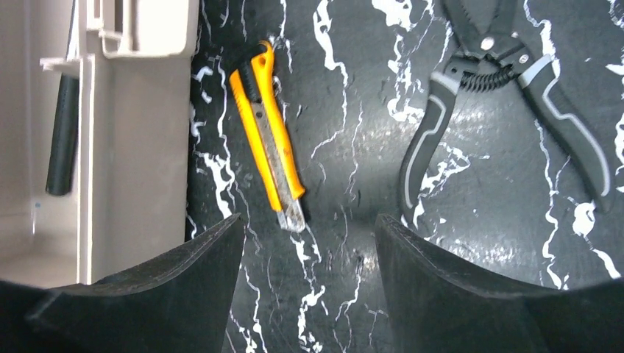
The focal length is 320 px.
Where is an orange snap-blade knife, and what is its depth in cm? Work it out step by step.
Location: (252, 73)
Edges: (247, 51), (288, 230)
Span in pixels = √((288 − 247)² + (230 − 51)²) = 184 px
Actual span ≈ 14.0 cm
Distance from the camera = focal length × actual span ÷ span in pixels = 320 × 14.0 ÷ 184 = 24.3 cm
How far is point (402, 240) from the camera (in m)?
0.11
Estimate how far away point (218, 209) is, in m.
0.27
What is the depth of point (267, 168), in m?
0.24
